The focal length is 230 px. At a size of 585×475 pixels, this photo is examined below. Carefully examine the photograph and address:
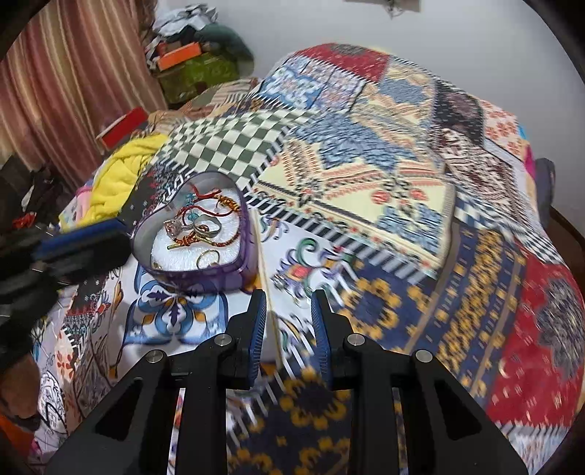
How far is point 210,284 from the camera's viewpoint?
0.494 ft

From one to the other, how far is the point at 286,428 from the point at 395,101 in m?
0.570

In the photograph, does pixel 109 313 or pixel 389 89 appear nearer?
pixel 109 313

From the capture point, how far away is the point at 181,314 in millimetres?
148

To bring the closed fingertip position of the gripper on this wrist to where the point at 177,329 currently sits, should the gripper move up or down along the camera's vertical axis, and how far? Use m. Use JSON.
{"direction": "down", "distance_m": 0.027}

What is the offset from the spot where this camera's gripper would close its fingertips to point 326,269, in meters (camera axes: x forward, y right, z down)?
(0.031, 0.029, -0.017)

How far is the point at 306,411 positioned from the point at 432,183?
210 millimetres

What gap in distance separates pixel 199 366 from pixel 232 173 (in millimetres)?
195

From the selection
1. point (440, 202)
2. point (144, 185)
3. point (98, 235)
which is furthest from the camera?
point (144, 185)

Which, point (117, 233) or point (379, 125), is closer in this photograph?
point (117, 233)

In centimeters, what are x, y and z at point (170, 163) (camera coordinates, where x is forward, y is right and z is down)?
(22.8, -13.3, -9.2)

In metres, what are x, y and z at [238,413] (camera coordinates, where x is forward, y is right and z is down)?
(0.110, -0.029, 0.108)

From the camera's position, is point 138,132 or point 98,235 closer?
point 98,235

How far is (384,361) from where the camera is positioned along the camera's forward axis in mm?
65

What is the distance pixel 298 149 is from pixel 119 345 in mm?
233

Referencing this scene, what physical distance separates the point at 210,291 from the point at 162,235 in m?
0.064

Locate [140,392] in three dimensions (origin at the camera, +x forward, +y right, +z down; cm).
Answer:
(4.9, -4.6, 4.8)

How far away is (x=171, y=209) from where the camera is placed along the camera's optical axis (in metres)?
0.175

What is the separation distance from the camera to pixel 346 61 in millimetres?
433

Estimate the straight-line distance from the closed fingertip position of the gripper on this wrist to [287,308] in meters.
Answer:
0.022

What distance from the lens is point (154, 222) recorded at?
0.556ft

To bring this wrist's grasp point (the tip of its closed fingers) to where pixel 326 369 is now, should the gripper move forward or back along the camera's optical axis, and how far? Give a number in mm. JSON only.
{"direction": "back", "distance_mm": 58}

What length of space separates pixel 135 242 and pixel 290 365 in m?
0.149

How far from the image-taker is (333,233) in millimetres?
163

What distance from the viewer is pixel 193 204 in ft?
0.570

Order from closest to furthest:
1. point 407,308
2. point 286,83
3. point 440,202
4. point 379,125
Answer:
point 407,308
point 440,202
point 379,125
point 286,83

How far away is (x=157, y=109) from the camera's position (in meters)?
1.330
